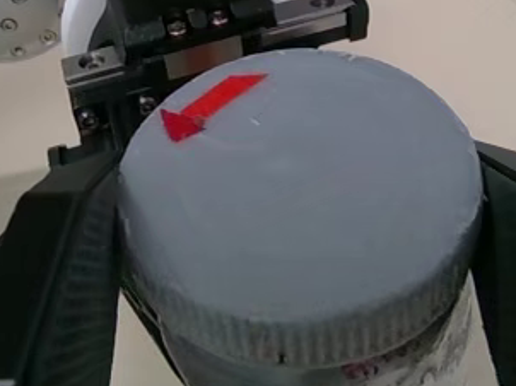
From the image, the width of the lid at x=301, y=198 is estimated at 2in.
The distance between the lens and the lid at x=301, y=198 is 3in.
